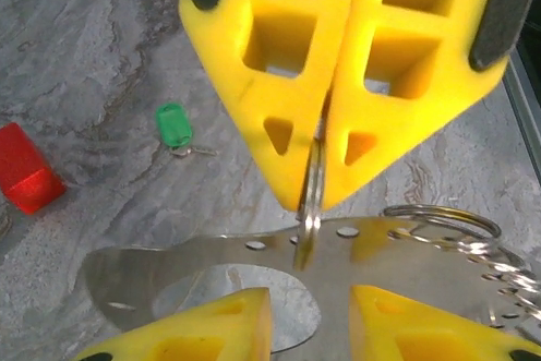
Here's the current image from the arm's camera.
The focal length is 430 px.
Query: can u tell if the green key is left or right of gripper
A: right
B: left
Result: B
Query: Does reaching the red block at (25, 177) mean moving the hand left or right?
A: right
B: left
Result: B
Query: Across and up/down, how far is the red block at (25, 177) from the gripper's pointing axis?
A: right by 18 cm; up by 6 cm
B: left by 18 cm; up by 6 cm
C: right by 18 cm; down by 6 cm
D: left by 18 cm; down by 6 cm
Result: D
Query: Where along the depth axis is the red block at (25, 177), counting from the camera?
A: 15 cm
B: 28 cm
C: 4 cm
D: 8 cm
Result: B
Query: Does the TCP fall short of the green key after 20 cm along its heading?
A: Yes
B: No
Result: A
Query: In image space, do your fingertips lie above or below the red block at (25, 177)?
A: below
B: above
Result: A
